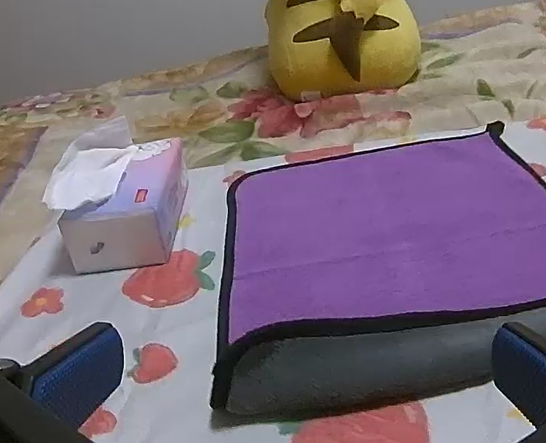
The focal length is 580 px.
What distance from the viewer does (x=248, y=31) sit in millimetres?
1811

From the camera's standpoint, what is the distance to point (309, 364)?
1.054 feet

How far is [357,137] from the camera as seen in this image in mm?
711

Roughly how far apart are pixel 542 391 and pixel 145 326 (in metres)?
0.355

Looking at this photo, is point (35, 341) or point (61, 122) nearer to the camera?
point (35, 341)

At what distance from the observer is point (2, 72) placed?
6.025 feet

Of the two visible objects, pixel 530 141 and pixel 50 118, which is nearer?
pixel 530 141

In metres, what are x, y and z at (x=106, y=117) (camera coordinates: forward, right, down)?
(0.956, -0.290, -0.178)

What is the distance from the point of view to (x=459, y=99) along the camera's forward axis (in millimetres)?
757

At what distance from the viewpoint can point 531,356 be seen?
118mm

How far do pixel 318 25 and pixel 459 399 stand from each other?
620 millimetres

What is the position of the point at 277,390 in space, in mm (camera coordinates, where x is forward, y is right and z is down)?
(320, 2, 97)

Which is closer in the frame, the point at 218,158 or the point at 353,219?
the point at 353,219

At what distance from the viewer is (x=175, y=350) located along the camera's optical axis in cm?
39.8

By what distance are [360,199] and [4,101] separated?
1770mm

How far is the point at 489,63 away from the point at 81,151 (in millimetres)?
661

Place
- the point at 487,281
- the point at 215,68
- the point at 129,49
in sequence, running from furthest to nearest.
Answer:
the point at 129,49, the point at 215,68, the point at 487,281

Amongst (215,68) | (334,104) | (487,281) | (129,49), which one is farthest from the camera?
(129,49)

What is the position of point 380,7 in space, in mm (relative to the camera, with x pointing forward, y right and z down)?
(807, 158, -321)

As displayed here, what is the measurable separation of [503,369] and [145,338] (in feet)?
1.064

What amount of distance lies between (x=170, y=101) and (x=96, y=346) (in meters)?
0.907

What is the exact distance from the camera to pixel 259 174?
24.26 inches

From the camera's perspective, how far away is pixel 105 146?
1.861 feet
